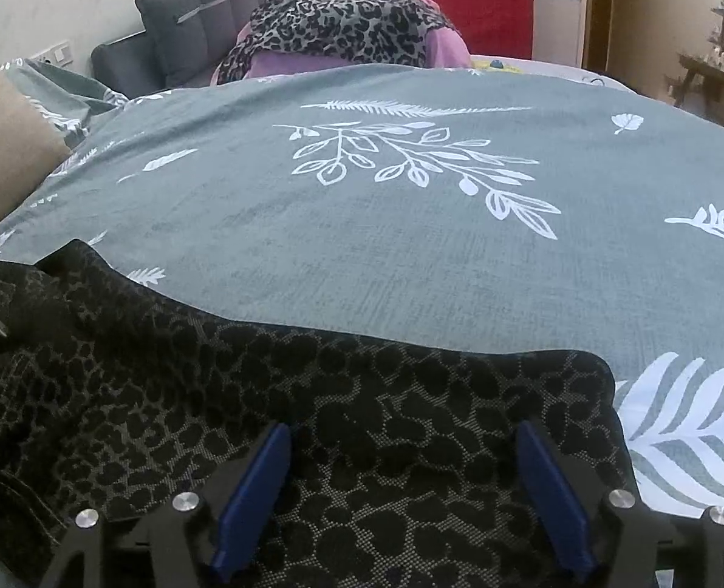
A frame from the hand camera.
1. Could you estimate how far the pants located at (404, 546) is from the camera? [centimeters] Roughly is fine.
9 cm.
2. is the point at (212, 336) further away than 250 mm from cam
no
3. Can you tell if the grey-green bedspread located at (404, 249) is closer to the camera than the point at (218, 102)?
yes
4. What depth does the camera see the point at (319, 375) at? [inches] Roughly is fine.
Approximately 5 in.
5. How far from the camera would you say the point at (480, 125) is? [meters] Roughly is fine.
Around 0.39 m.
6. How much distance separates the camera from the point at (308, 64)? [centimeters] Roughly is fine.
I'd estimate 85 cm.
